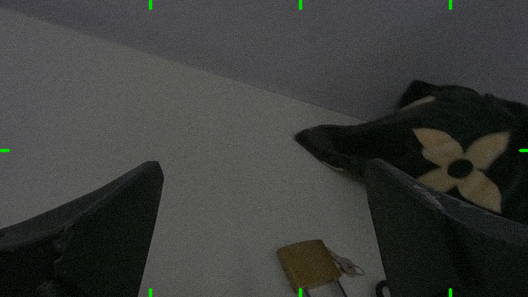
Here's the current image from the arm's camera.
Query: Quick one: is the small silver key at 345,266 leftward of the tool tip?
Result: no
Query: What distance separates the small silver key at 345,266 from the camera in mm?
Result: 432 mm
